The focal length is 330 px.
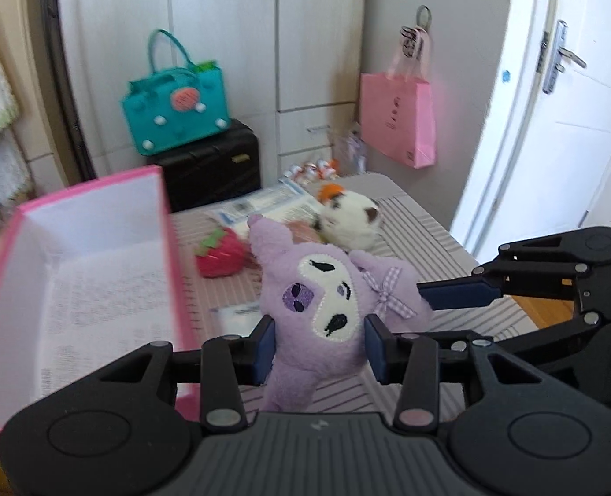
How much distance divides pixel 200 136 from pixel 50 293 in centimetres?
67.1

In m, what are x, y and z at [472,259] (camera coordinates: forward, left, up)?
(0.395, -0.221, -0.016)

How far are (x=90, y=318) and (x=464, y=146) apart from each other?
876 millimetres

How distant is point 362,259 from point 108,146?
3.442ft

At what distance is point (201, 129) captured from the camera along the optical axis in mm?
860

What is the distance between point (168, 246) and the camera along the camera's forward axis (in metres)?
0.254

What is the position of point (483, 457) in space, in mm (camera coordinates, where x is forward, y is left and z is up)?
(41, -29, -35)

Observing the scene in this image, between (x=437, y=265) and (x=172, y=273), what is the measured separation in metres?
0.303

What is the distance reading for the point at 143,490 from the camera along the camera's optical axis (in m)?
0.035

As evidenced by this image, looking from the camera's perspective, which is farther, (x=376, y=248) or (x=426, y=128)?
(x=426, y=128)

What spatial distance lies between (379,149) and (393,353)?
1.009m

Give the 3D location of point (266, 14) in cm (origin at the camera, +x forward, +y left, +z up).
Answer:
(84.8, 13.0, 74.0)

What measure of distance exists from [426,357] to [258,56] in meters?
1.094

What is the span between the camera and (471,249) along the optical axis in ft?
3.265

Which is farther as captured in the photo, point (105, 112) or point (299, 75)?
point (299, 75)

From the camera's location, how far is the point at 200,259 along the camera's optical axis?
34.1 cm

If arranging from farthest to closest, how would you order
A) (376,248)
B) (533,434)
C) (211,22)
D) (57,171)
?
(57,171)
(211,22)
(376,248)
(533,434)

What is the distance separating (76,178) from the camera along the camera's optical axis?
104.5 cm

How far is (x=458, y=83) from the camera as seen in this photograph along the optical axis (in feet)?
2.348

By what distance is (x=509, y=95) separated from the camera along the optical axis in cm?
62.9

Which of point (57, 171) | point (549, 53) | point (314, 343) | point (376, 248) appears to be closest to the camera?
point (314, 343)

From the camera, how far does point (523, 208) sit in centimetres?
90.2
